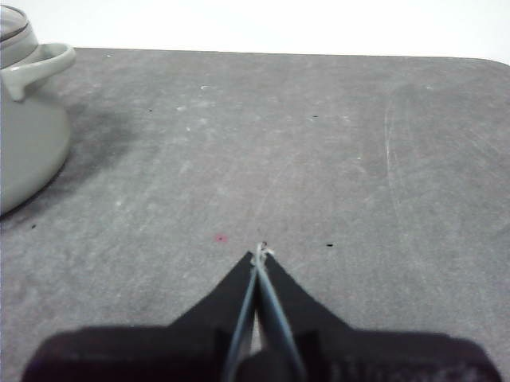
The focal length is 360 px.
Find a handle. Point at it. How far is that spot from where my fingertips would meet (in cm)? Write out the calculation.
Where the fingertips would meet: pixel (261, 259), depth ≈ 13.4 cm
Handle: pixel (29, 73), depth ≈ 26.5 cm
Forward = object depth - fingertip depth = 26.5 - 13.4 = 13.1 cm
Right of the fingertips ≈ -17.1 cm
Down from the fingertips ≈ -11.2 cm
Straight-line distance = √(forward² + right² + down²) = √(13.1² + (-17.1)² + (-11.2)²) = 24.3 cm
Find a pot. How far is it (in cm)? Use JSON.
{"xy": [36, 130], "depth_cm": 29.5}
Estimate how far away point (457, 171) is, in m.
0.372
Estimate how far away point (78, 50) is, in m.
0.691
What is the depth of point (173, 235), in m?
0.294
